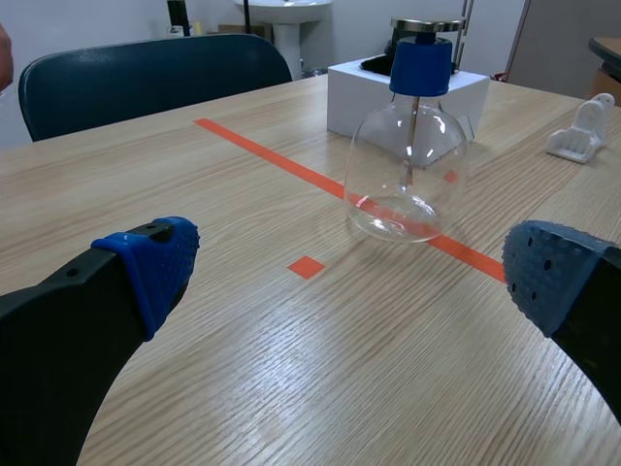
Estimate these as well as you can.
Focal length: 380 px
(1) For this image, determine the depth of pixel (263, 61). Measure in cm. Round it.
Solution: Looks like 69 centimeters.
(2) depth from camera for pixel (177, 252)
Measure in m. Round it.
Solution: 0.10 meters.
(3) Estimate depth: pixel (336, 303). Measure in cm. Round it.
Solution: Maybe 25 centimeters.
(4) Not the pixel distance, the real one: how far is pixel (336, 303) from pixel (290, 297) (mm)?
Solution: They're about 30 millimeters apart.
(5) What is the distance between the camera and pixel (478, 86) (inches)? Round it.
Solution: 17 inches, roughly.
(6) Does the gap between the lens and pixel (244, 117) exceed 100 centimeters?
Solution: Nope
